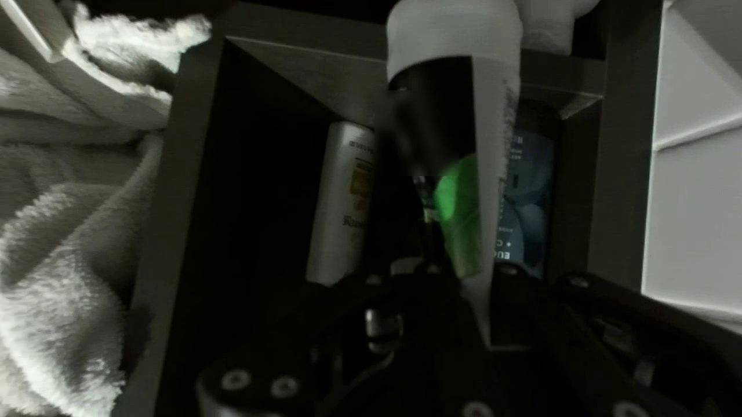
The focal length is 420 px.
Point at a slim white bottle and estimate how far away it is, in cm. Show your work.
Position in the image: (342, 203)
Opposite edges: (317, 199), (368, 208)
Span in the image = √((368 - 317)² + (208 - 199)²) = 52 px
True span ≈ 3.7 cm
Distance = focal length · true span / span in the image = 420 · 3.7 / 52 = 29.9 cm
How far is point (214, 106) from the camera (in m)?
0.201
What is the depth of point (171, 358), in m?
0.191
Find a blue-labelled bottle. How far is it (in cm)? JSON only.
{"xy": [530, 191], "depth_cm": 21.6}
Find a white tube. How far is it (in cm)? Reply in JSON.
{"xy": [467, 185], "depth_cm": 12.0}
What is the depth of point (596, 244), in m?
0.199
